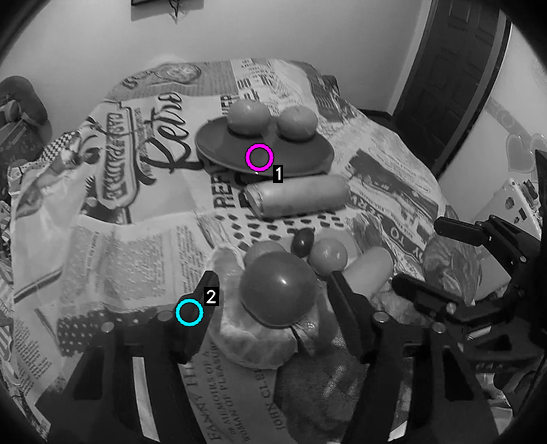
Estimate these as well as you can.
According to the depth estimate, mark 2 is 8.0cm from the camera.
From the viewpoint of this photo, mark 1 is 26.8cm away.
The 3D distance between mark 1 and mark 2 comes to 22.5cm.
